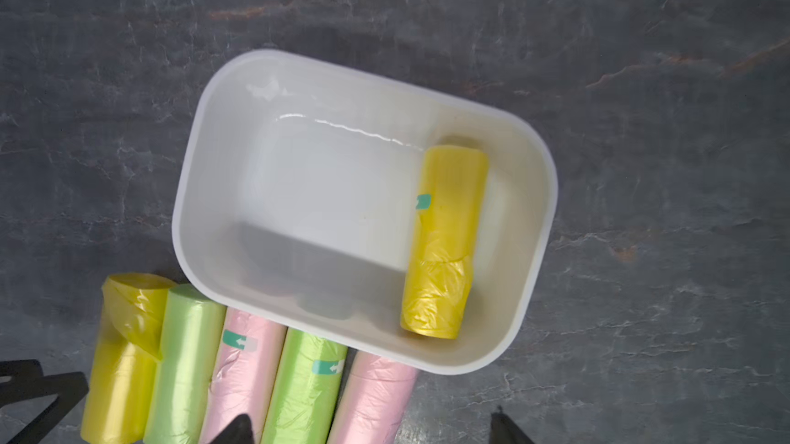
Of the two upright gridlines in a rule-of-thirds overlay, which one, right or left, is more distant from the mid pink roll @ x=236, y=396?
right
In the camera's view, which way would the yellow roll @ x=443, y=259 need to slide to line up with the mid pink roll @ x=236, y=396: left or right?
left
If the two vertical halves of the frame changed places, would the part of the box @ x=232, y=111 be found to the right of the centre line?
yes
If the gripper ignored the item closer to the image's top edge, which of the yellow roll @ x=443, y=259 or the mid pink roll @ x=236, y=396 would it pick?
the mid pink roll
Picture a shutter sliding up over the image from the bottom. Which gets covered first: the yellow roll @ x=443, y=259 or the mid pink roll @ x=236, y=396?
the mid pink roll
